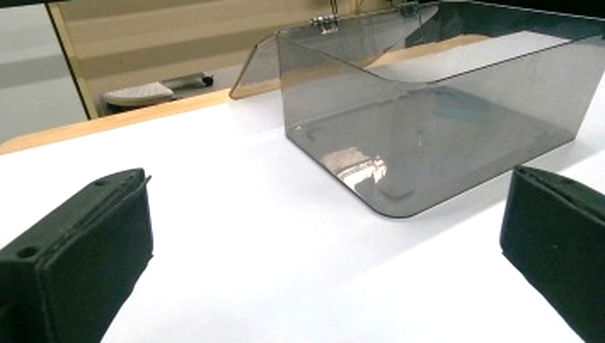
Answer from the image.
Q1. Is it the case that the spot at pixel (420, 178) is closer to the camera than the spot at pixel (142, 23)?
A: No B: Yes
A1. B

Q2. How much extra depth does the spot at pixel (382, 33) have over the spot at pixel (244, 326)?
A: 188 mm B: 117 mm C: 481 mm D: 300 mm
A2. A

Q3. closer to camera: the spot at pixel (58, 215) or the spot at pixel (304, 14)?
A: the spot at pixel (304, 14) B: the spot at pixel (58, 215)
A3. B

